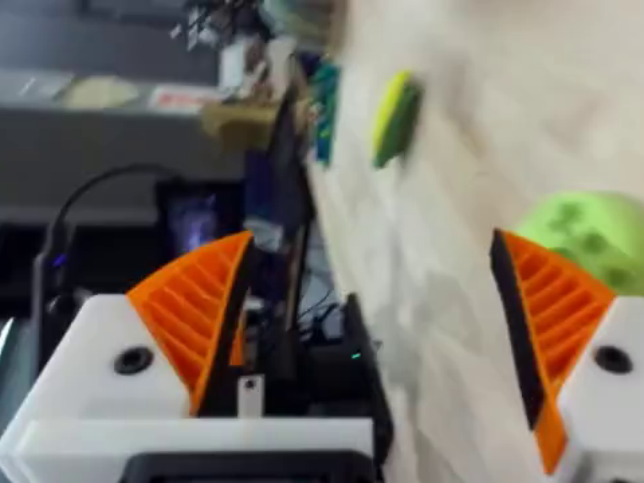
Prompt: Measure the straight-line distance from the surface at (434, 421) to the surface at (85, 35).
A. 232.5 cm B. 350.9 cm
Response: B. 350.9 cm

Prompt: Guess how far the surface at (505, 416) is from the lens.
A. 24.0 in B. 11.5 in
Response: B. 11.5 in

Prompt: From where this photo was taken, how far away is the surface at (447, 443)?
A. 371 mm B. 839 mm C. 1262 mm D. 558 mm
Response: A. 371 mm

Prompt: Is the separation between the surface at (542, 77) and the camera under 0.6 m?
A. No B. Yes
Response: B. Yes

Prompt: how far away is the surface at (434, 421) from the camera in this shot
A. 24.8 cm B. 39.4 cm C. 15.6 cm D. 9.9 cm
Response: B. 39.4 cm

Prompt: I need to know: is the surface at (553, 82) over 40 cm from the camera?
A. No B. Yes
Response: A. No

